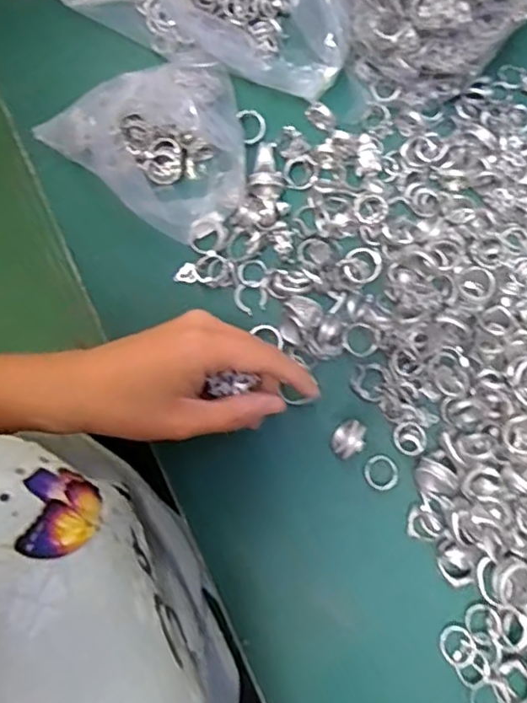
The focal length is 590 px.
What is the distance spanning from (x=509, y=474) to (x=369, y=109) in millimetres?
263

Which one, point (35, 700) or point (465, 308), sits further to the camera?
point (465, 308)

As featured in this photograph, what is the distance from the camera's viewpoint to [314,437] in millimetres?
394

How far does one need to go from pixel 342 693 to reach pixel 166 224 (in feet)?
0.99

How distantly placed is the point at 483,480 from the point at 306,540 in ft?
0.38

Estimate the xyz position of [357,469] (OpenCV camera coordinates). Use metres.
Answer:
(0.061, 0.071, 0.393)

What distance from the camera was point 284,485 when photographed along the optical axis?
1.299 feet

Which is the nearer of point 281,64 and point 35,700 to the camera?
point 35,700

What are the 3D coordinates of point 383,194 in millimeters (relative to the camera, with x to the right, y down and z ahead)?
(84, -110, 394)

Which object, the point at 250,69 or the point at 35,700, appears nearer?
the point at 35,700

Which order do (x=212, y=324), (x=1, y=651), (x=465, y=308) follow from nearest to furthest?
1. (x=1, y=651)
2. (x=212, y=324)
3. (x=465, y=308)

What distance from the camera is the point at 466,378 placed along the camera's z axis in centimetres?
38.3

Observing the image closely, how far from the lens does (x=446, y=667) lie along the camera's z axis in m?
0.38

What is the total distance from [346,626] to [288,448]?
10.8cm

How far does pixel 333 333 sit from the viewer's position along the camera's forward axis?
0.39 meters

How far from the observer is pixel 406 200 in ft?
1.30

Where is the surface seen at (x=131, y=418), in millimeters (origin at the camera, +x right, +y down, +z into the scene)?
(-66, 31, 324)

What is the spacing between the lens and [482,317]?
1.280 feet

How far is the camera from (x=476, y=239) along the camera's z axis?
38.6 centimetres

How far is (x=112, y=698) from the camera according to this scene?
248mm

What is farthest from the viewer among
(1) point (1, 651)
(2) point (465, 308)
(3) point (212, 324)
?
(2) point (465, 308)

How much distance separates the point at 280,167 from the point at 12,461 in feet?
0.81

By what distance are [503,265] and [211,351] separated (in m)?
0.21
